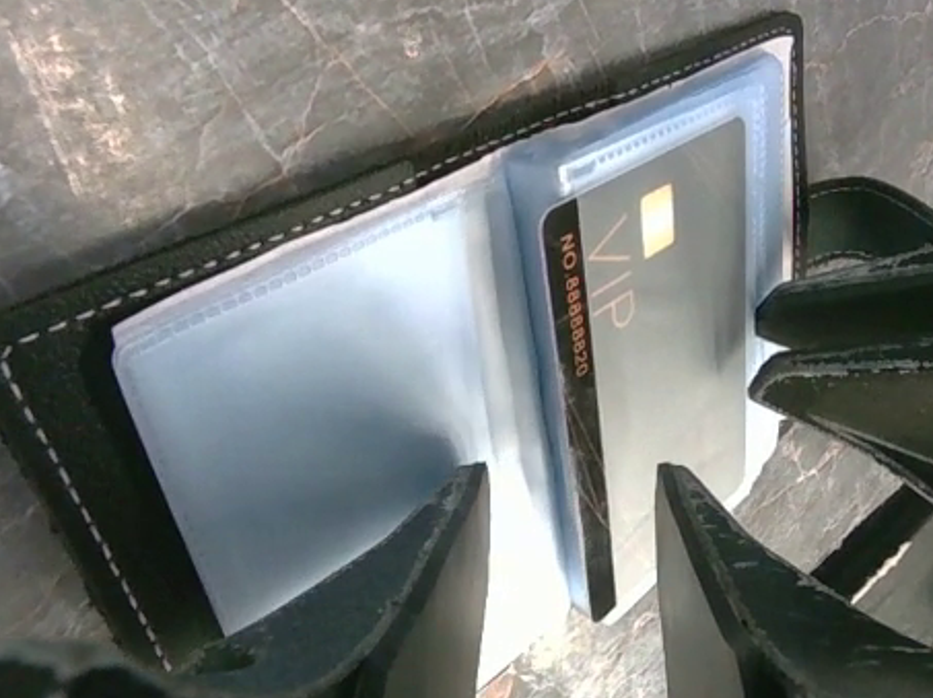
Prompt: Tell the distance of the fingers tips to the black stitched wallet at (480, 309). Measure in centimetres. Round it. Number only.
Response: 3

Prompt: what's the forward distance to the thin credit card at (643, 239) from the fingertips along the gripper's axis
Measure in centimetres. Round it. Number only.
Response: 3

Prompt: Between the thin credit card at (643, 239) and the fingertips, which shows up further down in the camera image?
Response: the fingertips

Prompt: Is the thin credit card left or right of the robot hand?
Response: right

